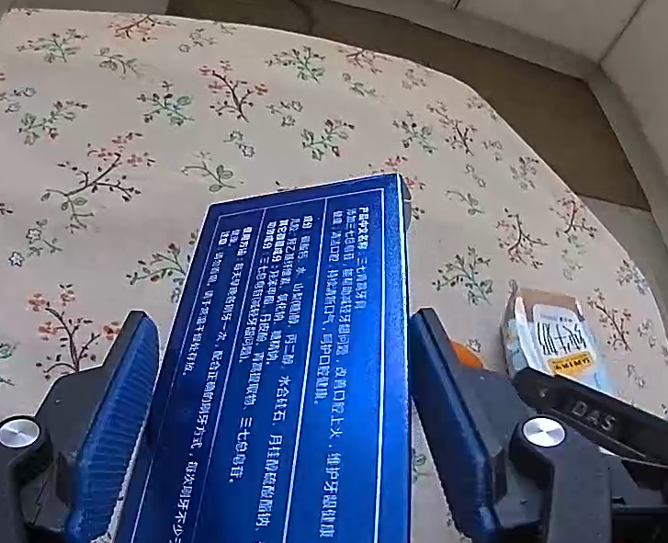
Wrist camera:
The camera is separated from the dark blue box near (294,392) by 10 cm.
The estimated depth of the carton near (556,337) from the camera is 35 cm.
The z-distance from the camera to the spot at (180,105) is 38 cm.
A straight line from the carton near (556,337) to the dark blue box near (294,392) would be 29 cm long.
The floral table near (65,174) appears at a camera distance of 33 cm.
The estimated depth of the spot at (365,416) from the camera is 9 cm.
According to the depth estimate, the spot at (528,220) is 47 cm from the camera.
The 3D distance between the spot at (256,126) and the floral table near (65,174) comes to 14 cm.
